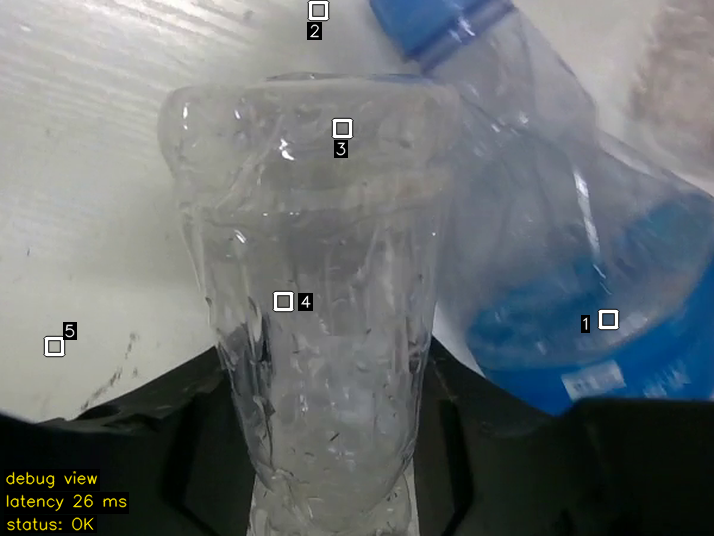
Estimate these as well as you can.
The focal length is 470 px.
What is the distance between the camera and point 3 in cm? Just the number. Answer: 11.8
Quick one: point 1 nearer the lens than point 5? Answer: yes
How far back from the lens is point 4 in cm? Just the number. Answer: 10.9
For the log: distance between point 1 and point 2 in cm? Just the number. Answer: 12.0
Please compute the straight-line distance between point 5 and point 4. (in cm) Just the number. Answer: 10.6
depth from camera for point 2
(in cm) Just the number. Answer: 13.6
